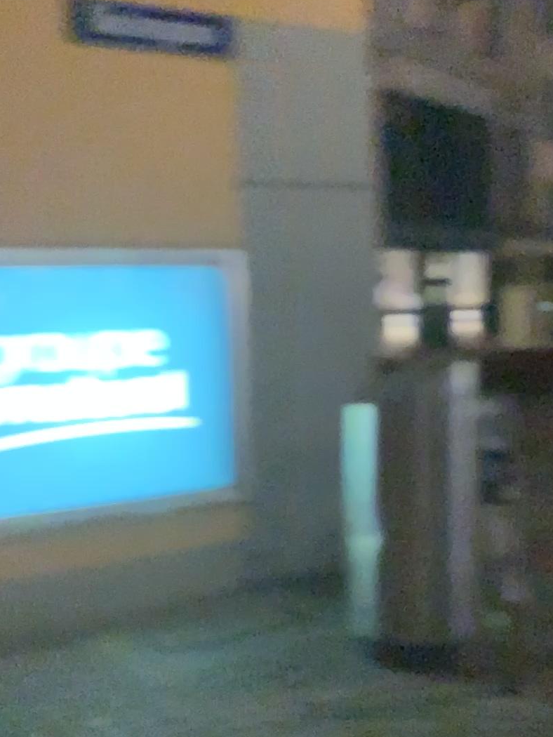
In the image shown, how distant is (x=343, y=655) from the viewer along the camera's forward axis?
473 centimetres

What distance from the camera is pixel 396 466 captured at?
4.55 m

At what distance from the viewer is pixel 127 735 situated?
3979 millimetres

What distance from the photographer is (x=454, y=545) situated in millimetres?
4662

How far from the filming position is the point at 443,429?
458cm

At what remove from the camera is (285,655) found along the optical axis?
4.74 meters
